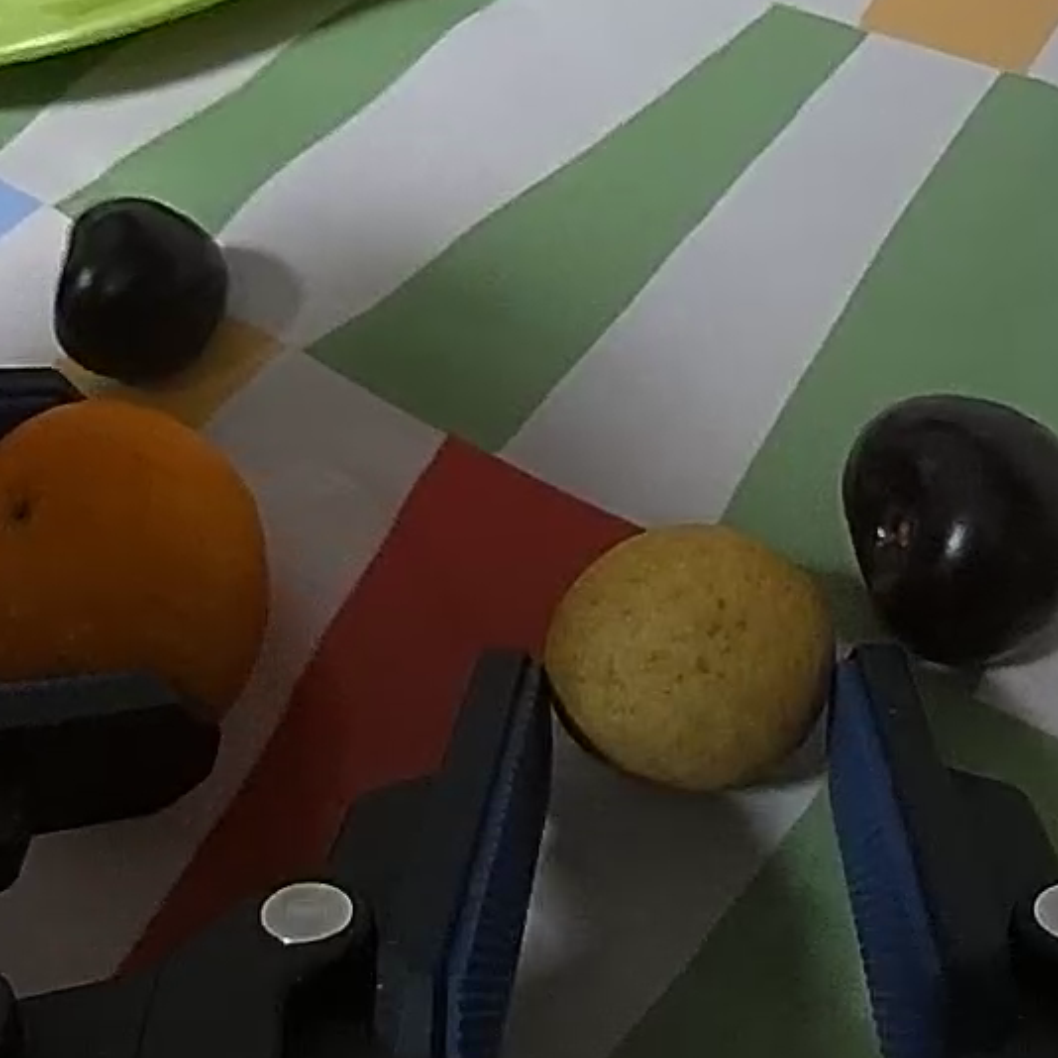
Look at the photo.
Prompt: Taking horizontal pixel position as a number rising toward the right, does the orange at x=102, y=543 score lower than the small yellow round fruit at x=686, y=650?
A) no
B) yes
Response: B

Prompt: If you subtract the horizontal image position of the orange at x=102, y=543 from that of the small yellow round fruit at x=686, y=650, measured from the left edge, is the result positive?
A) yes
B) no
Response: A

